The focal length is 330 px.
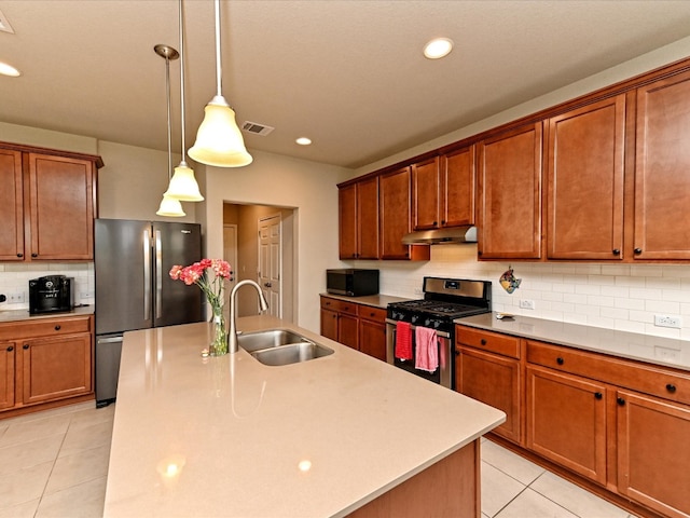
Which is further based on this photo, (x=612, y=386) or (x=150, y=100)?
(x=150, y=100)

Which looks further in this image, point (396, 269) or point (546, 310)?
point (396, 269)

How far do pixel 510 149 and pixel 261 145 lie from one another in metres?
2.60

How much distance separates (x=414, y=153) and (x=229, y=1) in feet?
8.84

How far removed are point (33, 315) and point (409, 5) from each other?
3.85 metres

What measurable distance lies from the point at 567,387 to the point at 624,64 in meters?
2.16

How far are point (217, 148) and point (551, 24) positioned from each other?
193 cm

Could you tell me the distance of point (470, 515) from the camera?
1.16 metres

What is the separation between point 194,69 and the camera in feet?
7.37

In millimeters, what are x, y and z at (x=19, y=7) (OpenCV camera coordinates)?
(-1652, -1279, 1686)

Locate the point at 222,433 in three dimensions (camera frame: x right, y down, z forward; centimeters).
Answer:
(-39, 55, 105)

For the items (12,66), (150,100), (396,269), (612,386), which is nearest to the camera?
(612,386)

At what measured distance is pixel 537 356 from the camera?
2.18m

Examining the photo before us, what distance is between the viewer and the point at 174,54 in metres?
2.09

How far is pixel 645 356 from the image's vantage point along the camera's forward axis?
1727mm

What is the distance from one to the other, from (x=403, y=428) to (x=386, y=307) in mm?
2347

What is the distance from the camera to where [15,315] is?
2994mm

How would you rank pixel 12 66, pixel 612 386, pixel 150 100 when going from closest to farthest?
pixel 612 386 → pixel 12 66 → pixel 150 100

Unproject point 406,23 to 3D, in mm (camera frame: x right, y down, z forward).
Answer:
(338, -1286, 1811)

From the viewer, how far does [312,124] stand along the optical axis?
3195 millimetres

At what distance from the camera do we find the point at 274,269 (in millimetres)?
5078

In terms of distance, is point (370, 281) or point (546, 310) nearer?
point (546, 310)

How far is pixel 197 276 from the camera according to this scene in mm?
1870
